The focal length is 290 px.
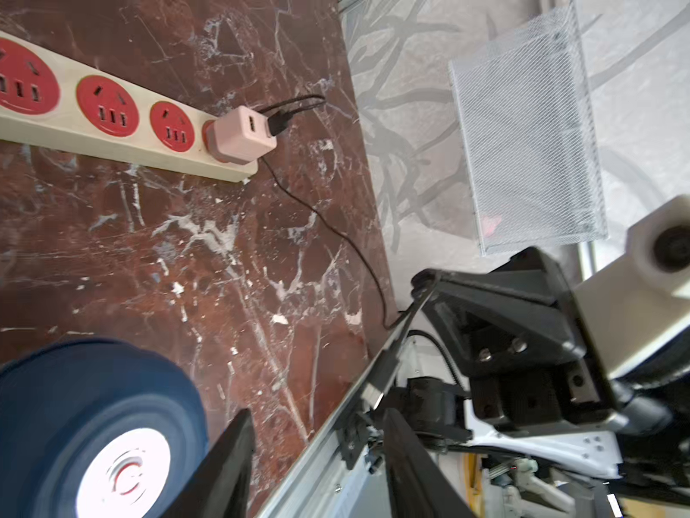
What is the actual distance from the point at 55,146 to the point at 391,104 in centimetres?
67.6

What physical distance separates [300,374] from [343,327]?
127 millimetres

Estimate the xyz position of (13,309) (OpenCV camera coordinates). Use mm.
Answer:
(-189, 27, 148)

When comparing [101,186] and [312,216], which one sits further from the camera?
[312,216]

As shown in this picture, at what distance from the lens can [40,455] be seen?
0.080m

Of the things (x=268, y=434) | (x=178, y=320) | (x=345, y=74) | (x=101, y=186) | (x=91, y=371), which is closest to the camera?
(x=91, y=371)

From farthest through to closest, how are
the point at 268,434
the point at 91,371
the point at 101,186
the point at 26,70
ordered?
the point at 268,434, the point at 101,186, the point at 26,70, the point at 91,371

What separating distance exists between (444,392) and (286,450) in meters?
0.230

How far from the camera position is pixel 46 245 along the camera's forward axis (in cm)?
16.4

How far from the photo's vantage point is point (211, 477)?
64 mm

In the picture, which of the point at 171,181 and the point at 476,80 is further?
the point at 476,80

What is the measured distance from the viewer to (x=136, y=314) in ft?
0.671

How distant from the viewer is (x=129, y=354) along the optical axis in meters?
0.114

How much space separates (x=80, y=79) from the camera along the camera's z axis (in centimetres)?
16.8

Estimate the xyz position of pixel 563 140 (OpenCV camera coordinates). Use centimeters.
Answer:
(36.2, -18.6, 52.1)

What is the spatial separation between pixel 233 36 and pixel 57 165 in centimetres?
26.0

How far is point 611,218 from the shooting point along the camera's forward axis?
1.929 ft

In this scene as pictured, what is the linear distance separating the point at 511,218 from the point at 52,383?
0.648 metres

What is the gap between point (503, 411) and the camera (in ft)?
0.604

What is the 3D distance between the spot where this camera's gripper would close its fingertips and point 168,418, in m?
0.067

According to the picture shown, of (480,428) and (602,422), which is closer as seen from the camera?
(602,422)

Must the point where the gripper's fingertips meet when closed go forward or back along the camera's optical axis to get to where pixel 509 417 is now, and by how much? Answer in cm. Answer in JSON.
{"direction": "forward", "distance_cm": 8.9}

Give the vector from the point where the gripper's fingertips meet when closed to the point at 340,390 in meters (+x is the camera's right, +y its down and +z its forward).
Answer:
(0.001, 0.137, 0.346)

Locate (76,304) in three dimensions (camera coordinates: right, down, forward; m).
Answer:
(-0.176, 0.028, 0.174)

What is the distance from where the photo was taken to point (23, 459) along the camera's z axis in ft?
0.255

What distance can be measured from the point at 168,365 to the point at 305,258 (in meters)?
0.285

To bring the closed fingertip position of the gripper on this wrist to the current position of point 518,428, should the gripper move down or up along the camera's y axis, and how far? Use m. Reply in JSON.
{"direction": "down", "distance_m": 0.044}
